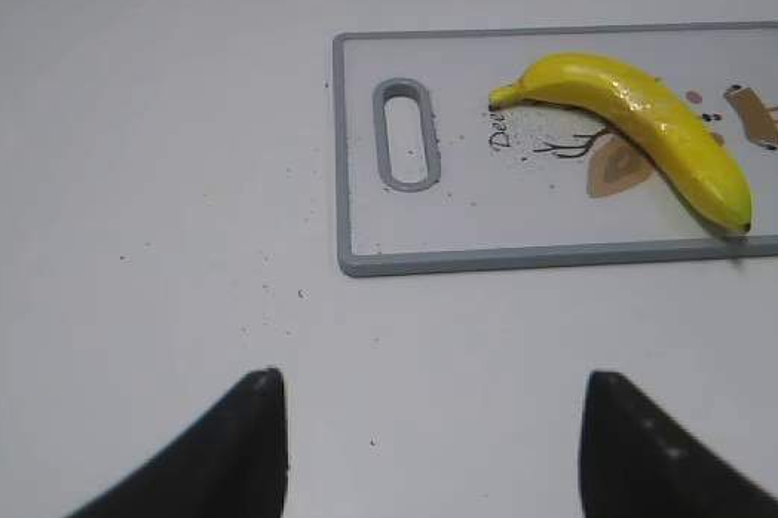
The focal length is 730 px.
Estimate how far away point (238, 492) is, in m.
0.100
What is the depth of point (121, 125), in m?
0.485
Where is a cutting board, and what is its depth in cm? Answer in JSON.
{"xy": [455, 186], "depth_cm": 45.7}
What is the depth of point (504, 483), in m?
0.342
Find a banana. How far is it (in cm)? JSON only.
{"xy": [606, 86], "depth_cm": 47.7}
